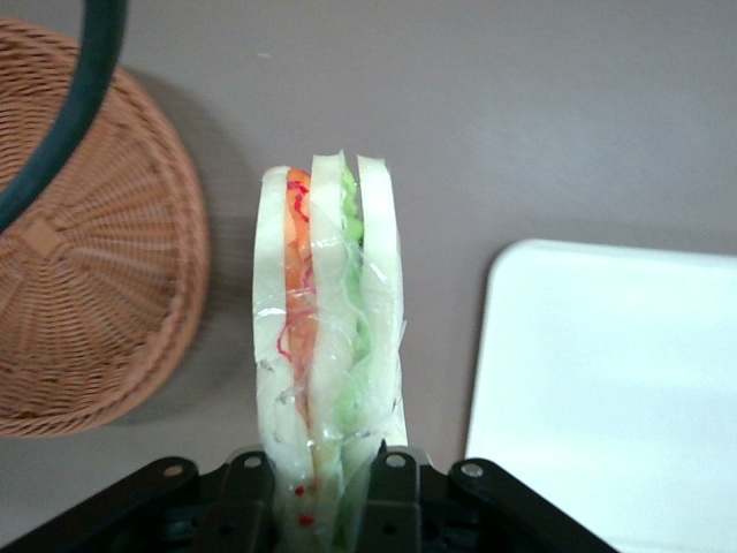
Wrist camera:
Operator: Next: the sandwich or point (491, 220), which is closer to the camera?
Robot: sandwich
Operator: Point to any tray, then give the depth in cm.
Robot: (609, 380), 36 centimetres
